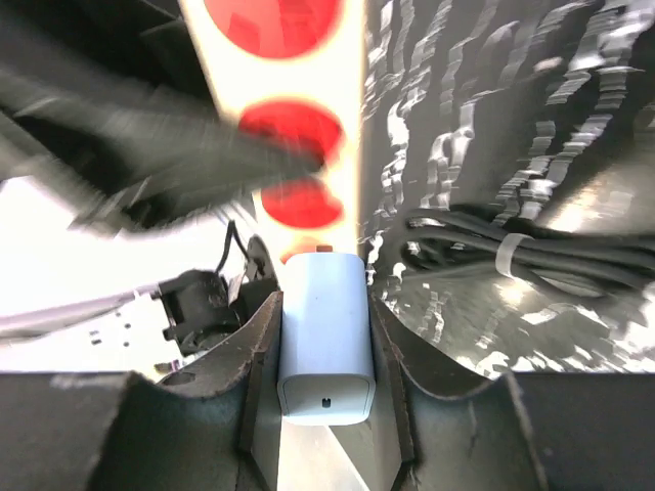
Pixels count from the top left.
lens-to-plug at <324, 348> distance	10.9 cm
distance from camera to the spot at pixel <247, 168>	15.7 cm
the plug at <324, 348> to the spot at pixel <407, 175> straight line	24.8 cm
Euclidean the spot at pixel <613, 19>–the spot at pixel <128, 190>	25.1 cm
